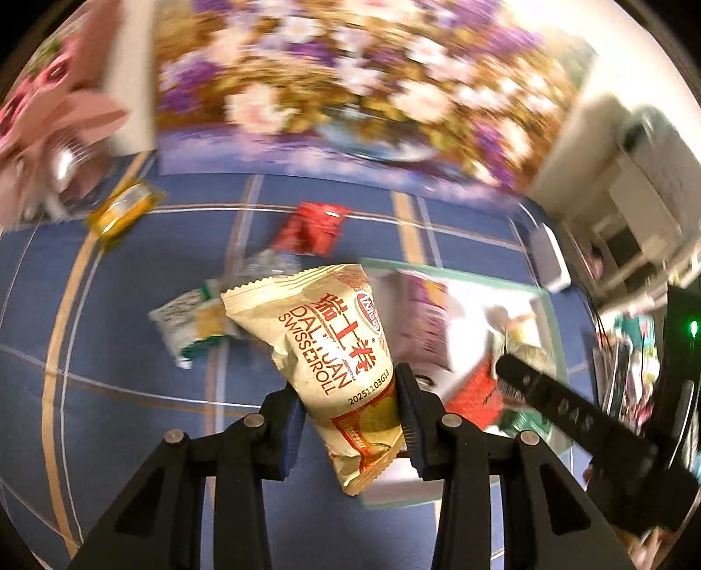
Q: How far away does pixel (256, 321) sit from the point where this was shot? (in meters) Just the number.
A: 0.092
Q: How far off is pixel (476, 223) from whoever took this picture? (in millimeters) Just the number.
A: 386
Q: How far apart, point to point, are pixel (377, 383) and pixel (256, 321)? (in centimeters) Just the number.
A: 5.0
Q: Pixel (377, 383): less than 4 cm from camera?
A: No.
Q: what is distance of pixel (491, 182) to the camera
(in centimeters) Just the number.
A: 35.5
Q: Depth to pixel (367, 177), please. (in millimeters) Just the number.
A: 350
